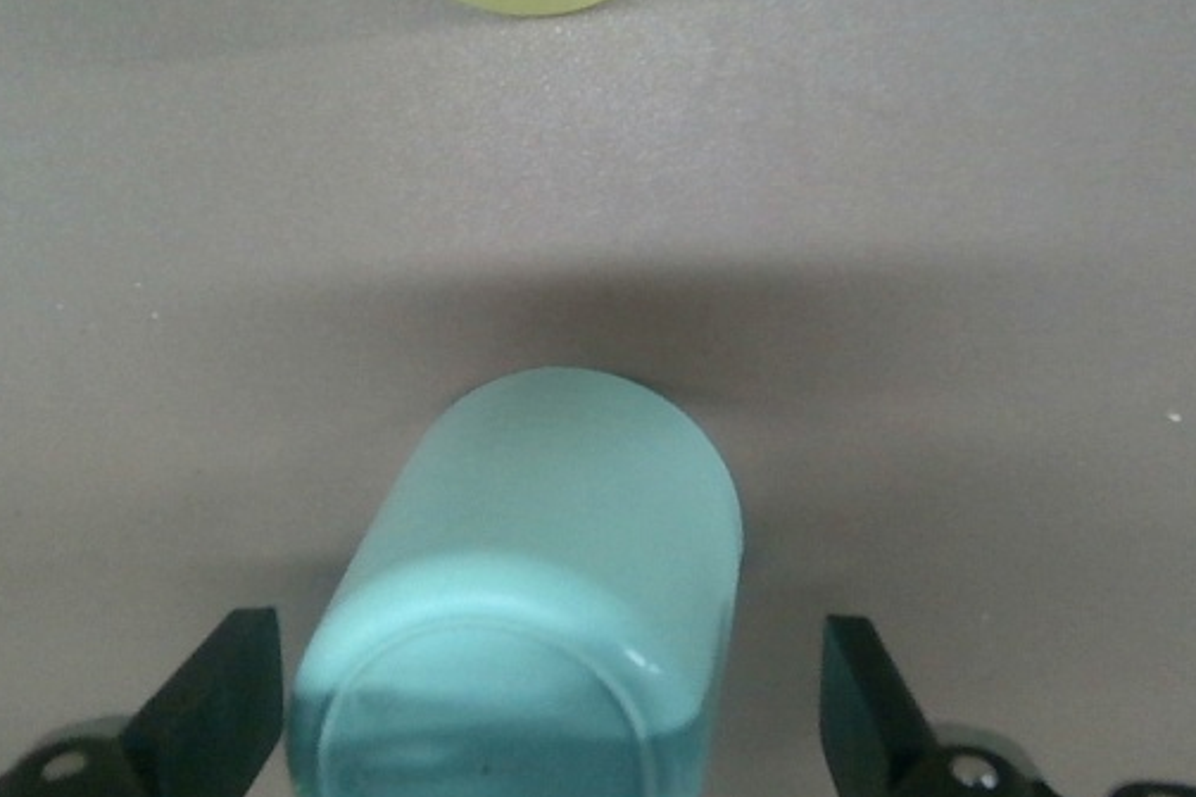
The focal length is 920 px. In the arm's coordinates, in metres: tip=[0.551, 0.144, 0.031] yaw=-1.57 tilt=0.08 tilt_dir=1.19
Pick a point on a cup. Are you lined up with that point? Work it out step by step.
Cup: pixel (533, 634)
Where the gripper would land: (561, 638)
Gap right in the image ≈ 0.003 m
Gap up in the image ≈ 0.024 m
Image right, in the arm's axes = (cos(yaw), sin(yaw)) = (cos(-1.57), sin(-1.57)) = (0.001, -1.000)
Image up, in the arm's axes = (-sin(yaw), cos(yaw)) = (1.000, 0.001)
Move = gap right × image right + gap up × image up = 0.003 × (0.001, -1.000) + 0.024 × (1.000, 0.001) = (0.024, -0.003) m
Target = tip + move = (0.551, 0.144) + (0.024, -0.003) = (0.575, 0.141) m
Length of the move = √(0.024² + (-0.003)²) = 0.024 m
Lined up (within 0.02 m)? 0.024 ≥ 0.02, so no
